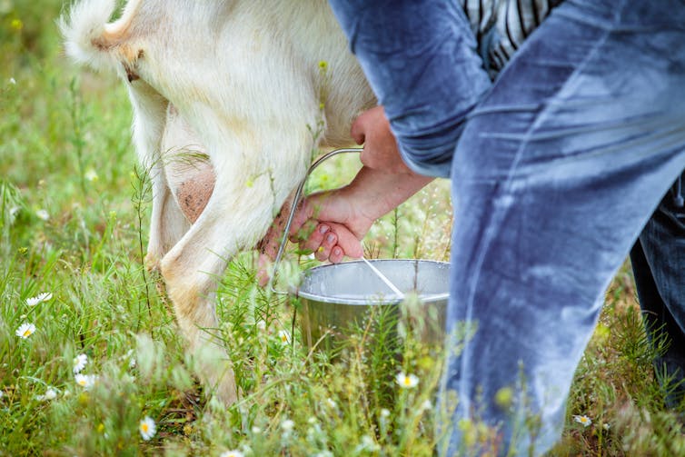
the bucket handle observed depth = 1.9 m
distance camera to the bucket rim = 1.7 m
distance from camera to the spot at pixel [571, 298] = 1.5 m
